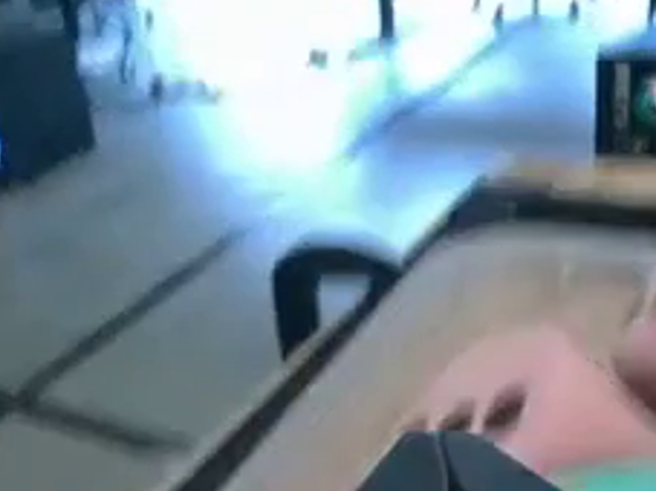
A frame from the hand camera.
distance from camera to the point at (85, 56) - 484 cm
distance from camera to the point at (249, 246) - 288 cm
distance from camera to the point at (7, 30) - 376 cm
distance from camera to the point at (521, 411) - 26 cm
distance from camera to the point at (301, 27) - 506 cm
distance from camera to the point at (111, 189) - 346 cm
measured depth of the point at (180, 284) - 270 cm
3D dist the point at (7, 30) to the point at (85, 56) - 109 cm
